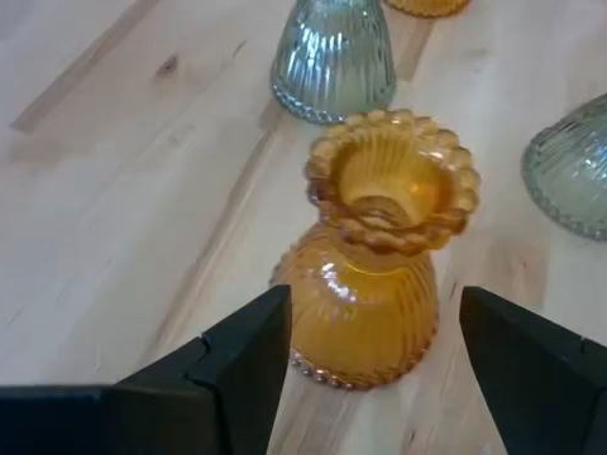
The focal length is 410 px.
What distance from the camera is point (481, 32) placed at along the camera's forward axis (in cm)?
25.3

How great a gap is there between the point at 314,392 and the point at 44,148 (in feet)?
0.561

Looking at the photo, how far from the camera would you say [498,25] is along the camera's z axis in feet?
0.842

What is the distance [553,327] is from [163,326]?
0.139 m

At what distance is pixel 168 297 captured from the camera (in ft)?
0.565

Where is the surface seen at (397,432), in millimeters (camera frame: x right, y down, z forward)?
(35, 76, 147)

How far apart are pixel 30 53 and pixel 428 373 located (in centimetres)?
26.2

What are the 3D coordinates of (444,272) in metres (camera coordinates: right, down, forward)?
(0.063, 0.020, 0.176)

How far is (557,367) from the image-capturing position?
0.207 feet

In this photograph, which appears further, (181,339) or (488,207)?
(488,207)

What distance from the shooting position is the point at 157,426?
0.045 meters

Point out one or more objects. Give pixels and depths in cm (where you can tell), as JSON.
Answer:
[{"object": "amber holder", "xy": [368, 273]}, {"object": "table", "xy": [84, 190], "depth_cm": 19.6}]

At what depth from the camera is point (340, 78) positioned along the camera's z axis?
199 millimetres

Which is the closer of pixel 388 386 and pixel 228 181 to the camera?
pixel 388 386

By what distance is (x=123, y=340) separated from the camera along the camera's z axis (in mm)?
164

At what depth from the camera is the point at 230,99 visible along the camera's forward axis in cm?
22.3

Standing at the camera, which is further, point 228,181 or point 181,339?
point 228,181

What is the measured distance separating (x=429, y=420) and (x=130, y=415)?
0.449ft
